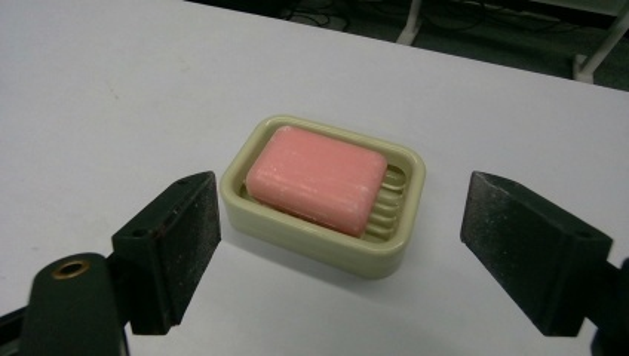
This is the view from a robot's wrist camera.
**Less than 10 centimetres from the camera: is that where the pale green ribbed soap dish near 386,255 is? Answer yes or no.**
no

**Find the distance between the surface at 438,46 and the camera. Answer in a sentence.**
The camera sees the surface at 438,46 at a depth of 155.3 centimetres.

**Estimate the distance between the camera and the surface at 324,235. Answer in a sentence.**
From the look of it, the surface at 324,235 is 18.3 centimetres from the camera.

**Find the depth of the surface at 242,140. Answer in a sentence.**
The range from the camera to the surface at 242,140 is 27.0 centimetres.

**Who's closer to the camera, the surface at 460,28 or the surface at 608,138? Answer in a sentence.**
Of the surface at 460,28 and the surface at 608,138, the one in front from the camera's view is the surface at 608,138.

**Estimate the camera's range to the surface at 187,48. Answer in a sentence.**
The surface at 187,48 lies at roughly 35.3 centimetres from the camera.

